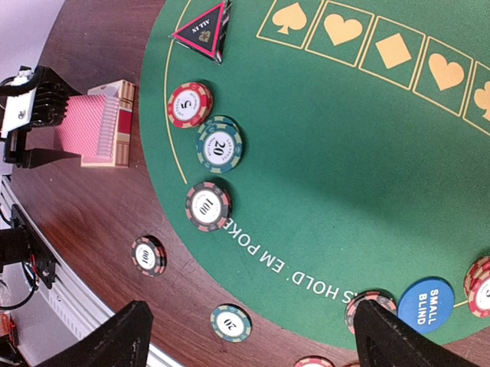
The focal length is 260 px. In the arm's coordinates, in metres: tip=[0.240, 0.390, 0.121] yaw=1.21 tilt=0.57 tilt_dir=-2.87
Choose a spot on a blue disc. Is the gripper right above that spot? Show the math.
Blue disc: at (426, 306)
Going straight down, the gripper lands at: (302, 257)
Gap right in the image ~ 0.101 m
Gap up in the image ~ -0.041 m
Image right, in the arm's axes = (cos(yaw), sin(yaw)) = (cos(1.21), sin(1.21)) = (0.353, 0.936)
Image up, in the arm's axes = (-sin(yaw), cos(yaw)) = (-0.936, 0.353)
Move = gap right * image right + gap up * image up = 0.101 * (0.353, 0.936) + (-0.041) * (-0.936, 0.353) = (0.074, 0.080) m
New position = tip + move = (0.240, 0.390) + (0.074, 0.080) = (0.314, 0.470) m
Length of the move = sqrt(0.074**2 + 0.080**2) = 0.109 m
Lined up (within 0.02 m)? 0.109 >= 0.02, so no
